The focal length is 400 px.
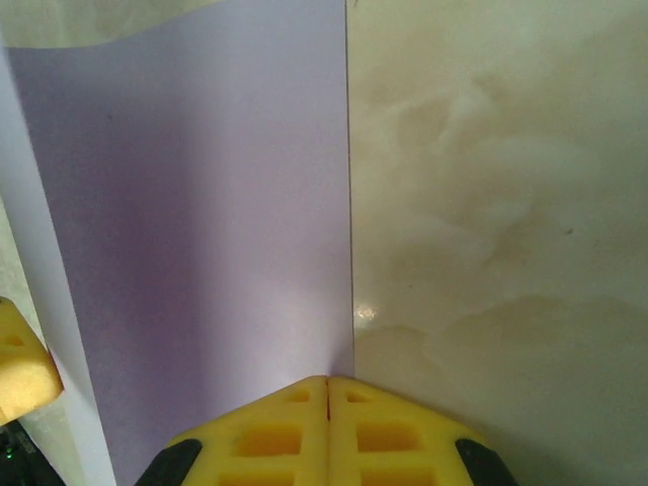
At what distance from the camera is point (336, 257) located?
0.271ft

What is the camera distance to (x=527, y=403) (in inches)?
2.54

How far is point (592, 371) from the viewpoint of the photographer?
5.7 cm

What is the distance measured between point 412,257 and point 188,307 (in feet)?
0.264

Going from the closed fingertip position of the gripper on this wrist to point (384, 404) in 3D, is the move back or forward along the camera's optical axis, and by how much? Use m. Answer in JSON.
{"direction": "back", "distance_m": 0.017}

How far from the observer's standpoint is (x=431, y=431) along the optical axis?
2.61 inches

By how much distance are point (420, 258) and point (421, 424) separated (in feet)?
0.094

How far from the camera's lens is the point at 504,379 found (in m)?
0.066

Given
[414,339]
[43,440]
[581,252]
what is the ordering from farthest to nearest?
[43,440] → [414,339] → [581,252]

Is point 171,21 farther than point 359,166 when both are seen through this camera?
Yes

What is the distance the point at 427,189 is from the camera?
0.066 meters

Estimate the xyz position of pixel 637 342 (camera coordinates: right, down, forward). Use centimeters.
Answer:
(4.2, 1.3, 5.3)

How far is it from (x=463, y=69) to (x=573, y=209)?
2.5 centimetres

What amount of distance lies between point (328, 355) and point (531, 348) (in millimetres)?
44

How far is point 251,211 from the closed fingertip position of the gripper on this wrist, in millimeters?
48

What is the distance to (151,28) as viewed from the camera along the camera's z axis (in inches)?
4.04

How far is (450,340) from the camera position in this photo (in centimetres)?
7.1

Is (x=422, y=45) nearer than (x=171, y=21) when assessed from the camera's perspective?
Yes

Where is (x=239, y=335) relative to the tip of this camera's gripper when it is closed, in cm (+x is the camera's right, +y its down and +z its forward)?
(-2.5, -1.0, 1.9)

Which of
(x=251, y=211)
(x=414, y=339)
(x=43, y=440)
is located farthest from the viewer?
(x=43, y=440)

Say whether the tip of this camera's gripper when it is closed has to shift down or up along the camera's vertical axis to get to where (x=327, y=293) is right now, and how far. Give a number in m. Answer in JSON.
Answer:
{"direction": "up", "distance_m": 0.025}

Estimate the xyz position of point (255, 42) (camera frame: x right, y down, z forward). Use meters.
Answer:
(-0.014, -0.042, 0.081)

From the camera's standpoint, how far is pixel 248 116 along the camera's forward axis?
0.088 metres

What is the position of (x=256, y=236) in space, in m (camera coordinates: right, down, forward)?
(-0.016, -0.003, 0.097)

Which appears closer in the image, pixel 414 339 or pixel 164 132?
pixel 414 339

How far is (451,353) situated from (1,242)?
1.004 ft
